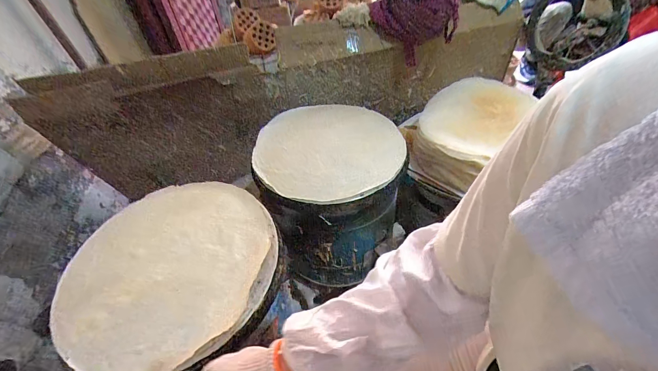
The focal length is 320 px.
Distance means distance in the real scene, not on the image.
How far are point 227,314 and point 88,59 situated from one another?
141.4 centimetres

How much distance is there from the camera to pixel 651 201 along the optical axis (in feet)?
0.504

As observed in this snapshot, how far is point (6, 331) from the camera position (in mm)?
912

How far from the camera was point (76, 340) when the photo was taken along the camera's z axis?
1.613 ft

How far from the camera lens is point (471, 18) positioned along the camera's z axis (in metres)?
1.059

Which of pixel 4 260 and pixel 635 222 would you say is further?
pixel 4 260

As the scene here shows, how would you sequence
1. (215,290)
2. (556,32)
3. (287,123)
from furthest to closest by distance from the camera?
(556,32) → (287,123) → (215,290)

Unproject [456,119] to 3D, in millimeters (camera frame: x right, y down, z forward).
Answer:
(382, -195, 957)

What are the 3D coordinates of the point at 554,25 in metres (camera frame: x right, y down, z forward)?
(1.479, -1.046, 2.099)

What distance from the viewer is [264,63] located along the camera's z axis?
44.51 inches

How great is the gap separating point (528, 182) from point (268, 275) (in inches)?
17.50

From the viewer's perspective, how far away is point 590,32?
40.71 inches

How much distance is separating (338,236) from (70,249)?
39.60 inches

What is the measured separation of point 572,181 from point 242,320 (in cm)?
47.2

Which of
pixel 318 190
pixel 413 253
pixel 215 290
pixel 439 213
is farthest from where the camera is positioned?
pixel 439 213

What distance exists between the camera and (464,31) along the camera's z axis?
1051mm

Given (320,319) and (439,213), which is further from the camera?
(439,213)

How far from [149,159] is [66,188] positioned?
32.2 centimetres

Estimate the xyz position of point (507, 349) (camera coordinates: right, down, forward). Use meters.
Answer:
(0.162, 0.148, 0.290)

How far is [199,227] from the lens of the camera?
621mm

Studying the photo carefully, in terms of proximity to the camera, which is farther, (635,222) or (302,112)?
(302,112)

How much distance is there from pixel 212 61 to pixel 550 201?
93.5 cm

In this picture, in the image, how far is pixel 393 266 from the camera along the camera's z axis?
400 mm
